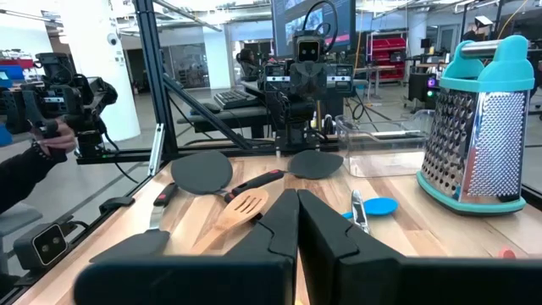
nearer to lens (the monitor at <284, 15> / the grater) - The grater.
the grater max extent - 25.6 cm.
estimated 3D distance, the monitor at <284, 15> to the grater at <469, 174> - 114.1 cm.
